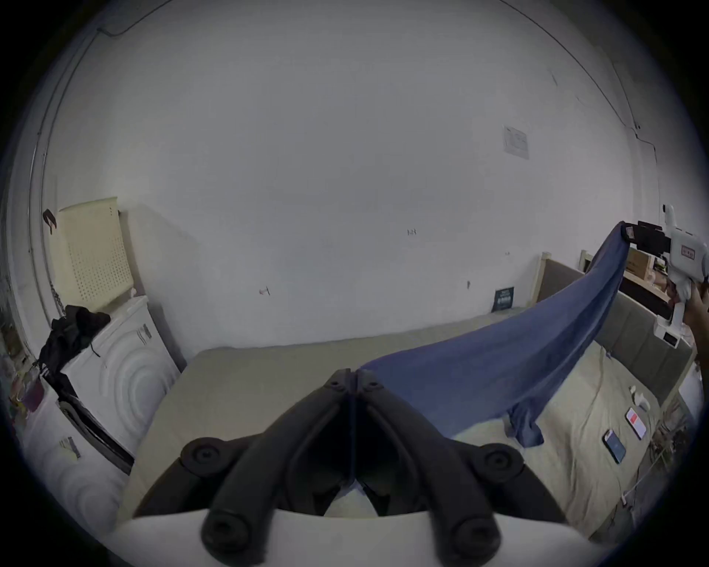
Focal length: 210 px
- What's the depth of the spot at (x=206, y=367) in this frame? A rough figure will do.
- 30 inches
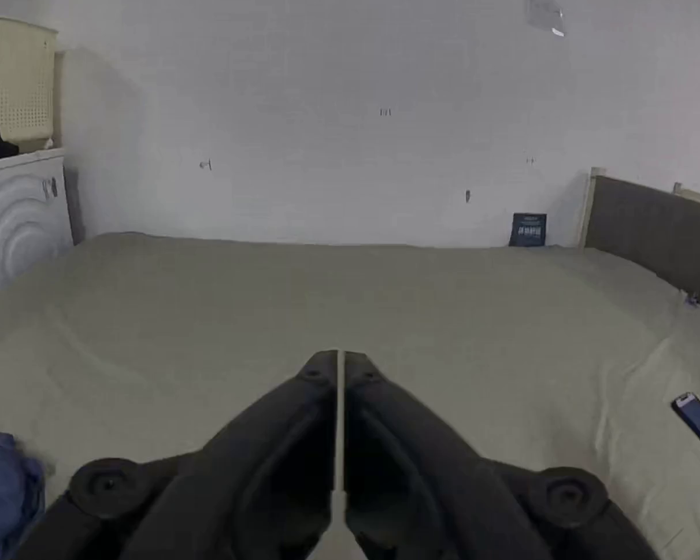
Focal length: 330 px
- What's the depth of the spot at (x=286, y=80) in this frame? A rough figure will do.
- 38 inches
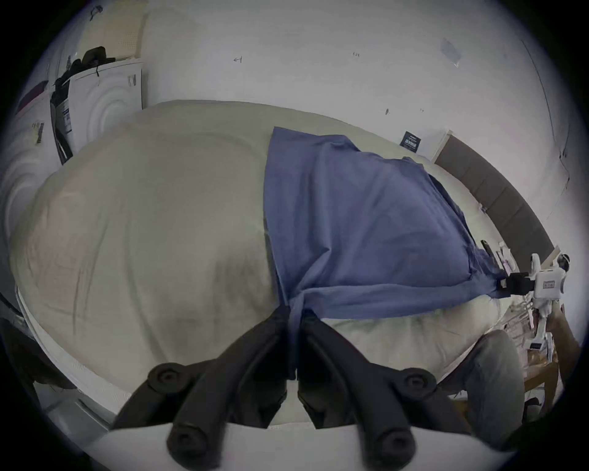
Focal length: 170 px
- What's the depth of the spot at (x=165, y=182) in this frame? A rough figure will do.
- 8 inches
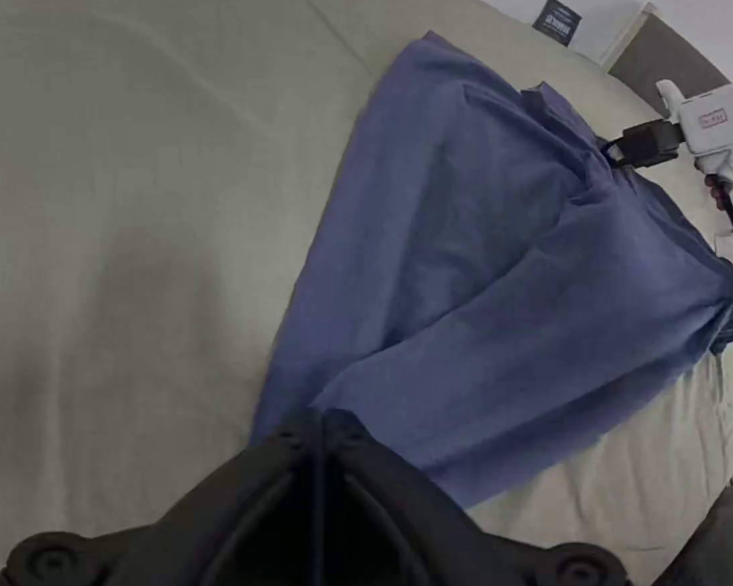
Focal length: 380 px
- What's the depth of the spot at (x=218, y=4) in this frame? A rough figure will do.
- 10 inches
